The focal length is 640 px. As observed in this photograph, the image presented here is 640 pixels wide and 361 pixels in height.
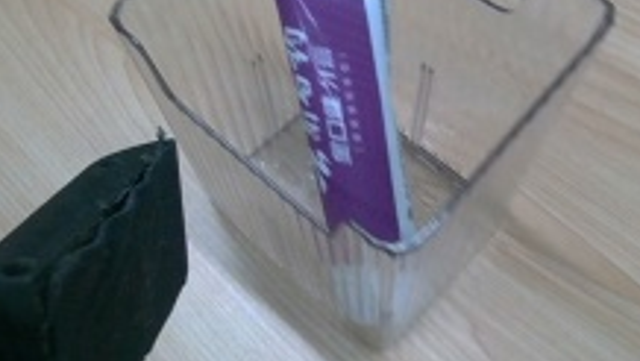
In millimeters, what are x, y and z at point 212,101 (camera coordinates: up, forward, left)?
(29, 234, 38)

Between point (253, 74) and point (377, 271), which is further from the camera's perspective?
point (253, 74)

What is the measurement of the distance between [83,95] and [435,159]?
0.162 m

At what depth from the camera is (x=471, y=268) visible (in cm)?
24.6

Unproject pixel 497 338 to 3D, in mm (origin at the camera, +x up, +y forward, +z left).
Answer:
(-58, 232, -65)

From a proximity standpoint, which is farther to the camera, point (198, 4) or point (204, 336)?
point (204, 336)

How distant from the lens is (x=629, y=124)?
0.898 feet

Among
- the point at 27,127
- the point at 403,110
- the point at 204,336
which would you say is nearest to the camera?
the point at 204,336

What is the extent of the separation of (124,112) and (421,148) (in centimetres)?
13.3

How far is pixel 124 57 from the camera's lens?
1.017ft

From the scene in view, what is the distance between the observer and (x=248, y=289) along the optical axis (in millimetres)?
249

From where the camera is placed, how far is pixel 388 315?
0.182 m

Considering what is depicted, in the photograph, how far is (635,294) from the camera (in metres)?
0.236

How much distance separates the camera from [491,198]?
0.178 m

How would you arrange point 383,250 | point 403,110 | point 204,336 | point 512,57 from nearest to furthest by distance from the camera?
1. point 383,250
2. point 512,57
3. point 204,336
4. point 403,110

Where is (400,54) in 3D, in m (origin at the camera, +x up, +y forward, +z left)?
(0.048, 0.239, -0.031)

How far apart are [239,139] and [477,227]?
11.2 cm

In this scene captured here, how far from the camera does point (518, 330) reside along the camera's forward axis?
0.233m

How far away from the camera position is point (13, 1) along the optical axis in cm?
33.2

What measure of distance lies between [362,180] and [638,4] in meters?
0.211

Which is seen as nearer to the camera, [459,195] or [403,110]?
[459,195]

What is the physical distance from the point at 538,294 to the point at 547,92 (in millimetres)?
114

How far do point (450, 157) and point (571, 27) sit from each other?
0.099m
